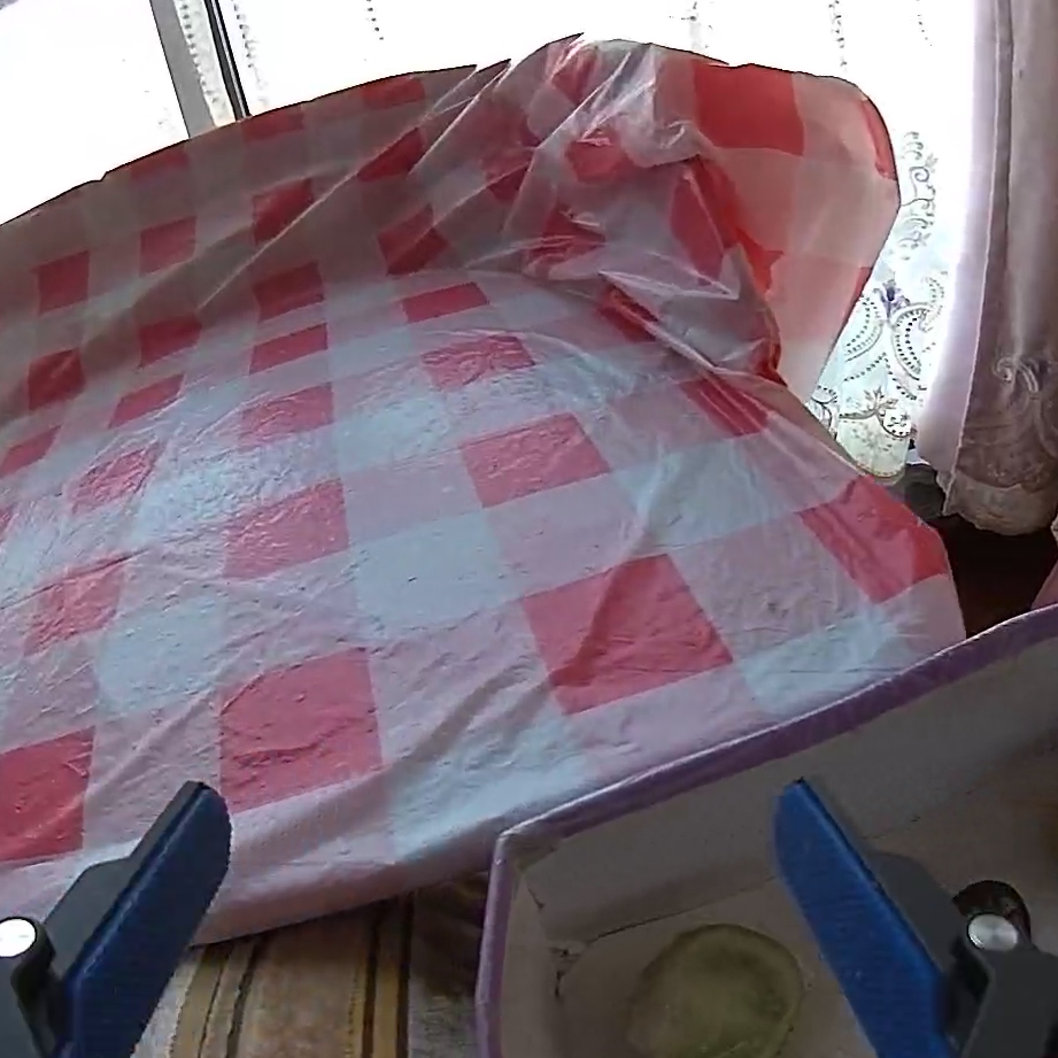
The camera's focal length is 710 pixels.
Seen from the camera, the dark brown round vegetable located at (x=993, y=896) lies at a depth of 21.6 centimetres.
